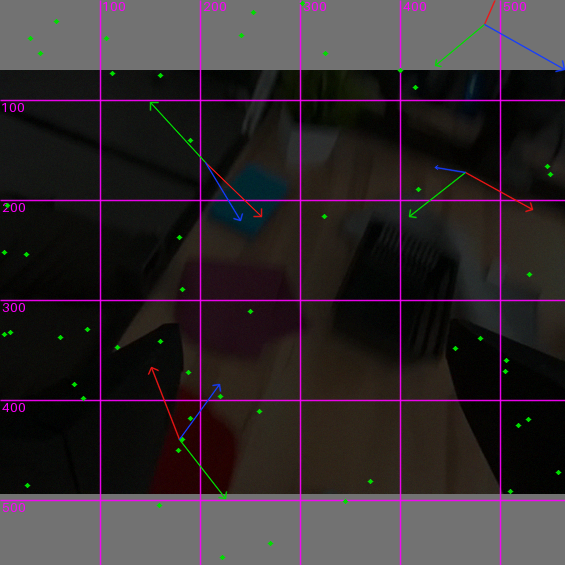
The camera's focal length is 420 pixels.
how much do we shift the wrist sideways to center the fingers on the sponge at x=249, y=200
5.3cm to the left
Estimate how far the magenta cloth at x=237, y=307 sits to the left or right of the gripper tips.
5.8cm to the left
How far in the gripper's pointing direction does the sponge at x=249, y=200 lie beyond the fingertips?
~41.4cm
